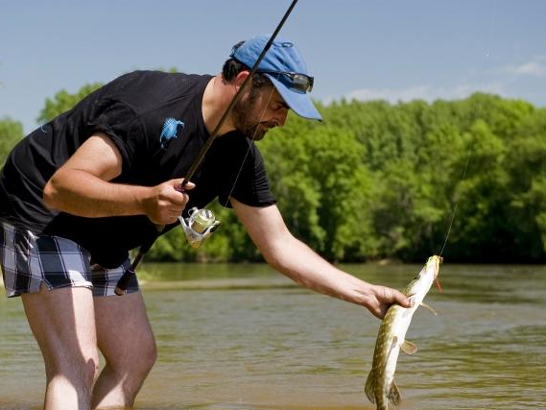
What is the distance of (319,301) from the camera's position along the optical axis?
61.5 ft

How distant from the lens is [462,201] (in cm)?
7173

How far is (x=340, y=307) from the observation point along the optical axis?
16829mm

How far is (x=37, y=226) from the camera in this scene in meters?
4.37

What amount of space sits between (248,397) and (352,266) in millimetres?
55522

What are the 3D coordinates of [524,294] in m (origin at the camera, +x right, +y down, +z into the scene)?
(5.30, 1.88, 21.41)

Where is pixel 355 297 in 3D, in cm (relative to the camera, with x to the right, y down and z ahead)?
(39, 44, 480)

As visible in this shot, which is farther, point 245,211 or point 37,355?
point 37,355

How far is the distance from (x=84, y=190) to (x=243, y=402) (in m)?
2.51

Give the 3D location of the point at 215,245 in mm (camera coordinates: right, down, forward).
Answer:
(-4407, 3084, 77284)

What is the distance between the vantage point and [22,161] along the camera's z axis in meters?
4.38

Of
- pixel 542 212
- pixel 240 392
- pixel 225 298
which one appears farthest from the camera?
pixel 542 212

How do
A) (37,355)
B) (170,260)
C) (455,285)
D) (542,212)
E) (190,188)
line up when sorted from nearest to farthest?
(190,188), (37,355), (455,285), (542,212), (170,260)

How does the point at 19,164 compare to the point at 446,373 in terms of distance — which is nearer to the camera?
the point at 19,164

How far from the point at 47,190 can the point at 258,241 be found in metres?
1.45

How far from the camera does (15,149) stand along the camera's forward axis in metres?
4.49

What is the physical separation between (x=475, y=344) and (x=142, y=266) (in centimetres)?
3509

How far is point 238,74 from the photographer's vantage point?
429cm

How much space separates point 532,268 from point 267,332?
3979 cm

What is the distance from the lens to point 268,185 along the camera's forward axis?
4.97 m

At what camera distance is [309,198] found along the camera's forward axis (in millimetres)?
77328

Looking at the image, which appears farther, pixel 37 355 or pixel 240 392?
pixel 37 355

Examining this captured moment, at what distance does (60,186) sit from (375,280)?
2635 centimetres
